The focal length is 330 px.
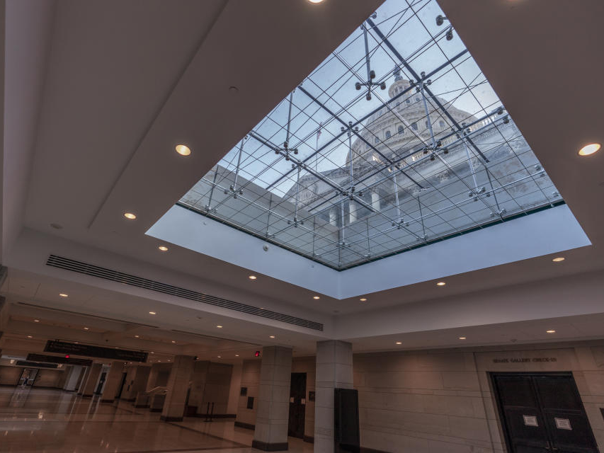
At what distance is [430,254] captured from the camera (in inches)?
303

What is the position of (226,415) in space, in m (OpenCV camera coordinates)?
(-4.93, 12.38, 21.45)

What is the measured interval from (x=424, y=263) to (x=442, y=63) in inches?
186

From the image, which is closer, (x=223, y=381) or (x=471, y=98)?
(x=471, y=98)

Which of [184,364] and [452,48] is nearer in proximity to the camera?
[452,48]

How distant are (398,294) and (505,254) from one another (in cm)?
281

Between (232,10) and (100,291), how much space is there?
675 cm

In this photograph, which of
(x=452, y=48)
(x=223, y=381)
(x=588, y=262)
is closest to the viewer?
(x=452, y=48)

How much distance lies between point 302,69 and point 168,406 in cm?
1940

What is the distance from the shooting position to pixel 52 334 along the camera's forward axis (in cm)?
1558

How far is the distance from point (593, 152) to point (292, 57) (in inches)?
134

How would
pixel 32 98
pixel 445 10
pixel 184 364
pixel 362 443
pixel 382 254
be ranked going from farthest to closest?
pixel 184 364 → pixel 362 443 → pixel 382 254 → pixel 32 98 → pixel 445 10

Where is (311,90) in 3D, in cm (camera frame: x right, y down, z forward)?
(12, -190, 461)

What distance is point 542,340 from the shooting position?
386 inches

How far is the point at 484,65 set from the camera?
280cm

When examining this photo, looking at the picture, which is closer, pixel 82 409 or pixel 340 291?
pixel 340 291

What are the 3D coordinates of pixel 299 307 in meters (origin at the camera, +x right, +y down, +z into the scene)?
(-0.08, 2.49, 10.12)

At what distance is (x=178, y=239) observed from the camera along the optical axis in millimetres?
6335

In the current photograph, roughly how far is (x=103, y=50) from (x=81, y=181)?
2.38m

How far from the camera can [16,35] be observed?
2.02 m

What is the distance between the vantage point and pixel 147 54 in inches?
111

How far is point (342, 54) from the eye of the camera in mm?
4088

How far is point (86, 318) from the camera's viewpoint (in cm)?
1286
